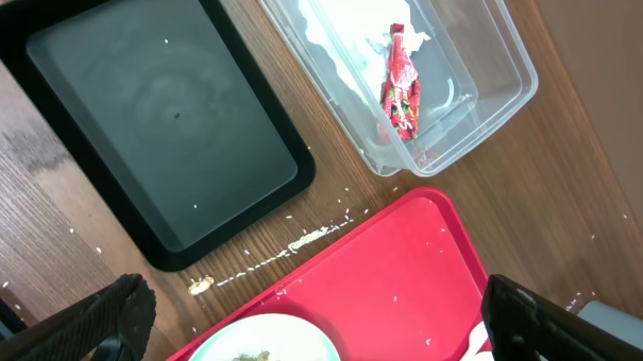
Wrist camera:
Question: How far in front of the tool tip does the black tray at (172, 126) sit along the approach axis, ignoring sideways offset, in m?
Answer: 0.269

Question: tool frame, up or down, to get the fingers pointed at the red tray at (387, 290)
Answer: down

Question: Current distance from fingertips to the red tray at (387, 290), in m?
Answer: 0.366

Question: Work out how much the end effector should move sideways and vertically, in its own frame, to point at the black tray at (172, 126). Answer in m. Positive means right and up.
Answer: [-0.150, -0.044]

